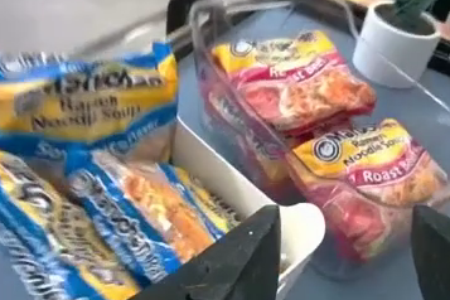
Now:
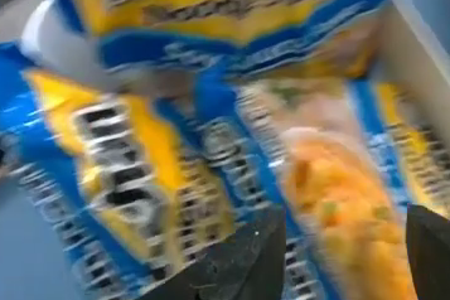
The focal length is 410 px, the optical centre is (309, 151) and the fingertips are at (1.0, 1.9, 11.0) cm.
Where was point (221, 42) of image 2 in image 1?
[75, 139]
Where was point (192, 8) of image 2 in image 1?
[61, 119]
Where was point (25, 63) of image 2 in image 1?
out of view
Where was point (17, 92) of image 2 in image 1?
out of view
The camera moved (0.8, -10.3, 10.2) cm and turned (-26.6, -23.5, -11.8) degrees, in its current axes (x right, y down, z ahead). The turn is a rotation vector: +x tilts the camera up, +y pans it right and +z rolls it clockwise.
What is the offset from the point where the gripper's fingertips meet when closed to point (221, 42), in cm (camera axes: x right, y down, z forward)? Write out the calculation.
Match in image 1: (75, 139)
Lens distortion: small
With the camera's turn undone = (75, 139) rotated by (26.6, 23.5, 11.8) degrees = (275, -88)
Shift in y = -88 - 42 = -130 px
Pixels from centre = -88 - 151 = -239 px
Depth = (focal length * move down - pixels from centre * move ahead) / shift = (410 * (-10.3) - (-239) * 10.2) / (-130) = (-4223 - (-2437.8)) / (-130) = -1785.2 / (-130) = 13.7 cm
Right of the camera = (x - centre x) * depth / focal length = (221 - 309) * 13.7 / 410 = -2.9 cm
Down from the camera = (y - centre y) * depth / focal length = (42 - 151) * 13.7 / 410 = -3.6 cm
Offset = (right, down, depth) - fingertips = (-2.9, -3.6, 13.7) - (1.0, 1.9, 11.0) = (-3.9, -5.5, 2.7) cm
Is that point where the fingertips would close? no
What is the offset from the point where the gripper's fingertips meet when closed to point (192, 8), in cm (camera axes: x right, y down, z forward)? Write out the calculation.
Match in image 1: (61, 119)
Lens distortion: small
With the camera's turn undone = (61, 119) rotated by (26.6, 23.5, 11.8) degrees = (264, -113)
Shift in y = -113 - 8 = -121 px
Pixels from centre = -113 - 151 = -264 px
Depth = (focal length * move down - pixels from centre * move ahead) / shift = (410 * (-10.3) - (-264) * 10.2) / (-121) = (-4223 - (-2692.8)) / (-121) = -1530.2 / (-121) = 12.6 cm
Right of the camera = (x - centre x) * depth / focal length = (192 - 309) * 12.6 / 410 = -3.6 cm
Down from the camera = (y - centre y) * depth / focal length = (8 - 151) * 12.6 / 410 = -4.4 cm
Offset = (right, down, depth) - fingertips = (-3.6, -4.4, 12.6) - (1.0, 1.9, 11.0) = (-4.6, -6.3, 1.6) cm
Is that point where the fingertips would close? no
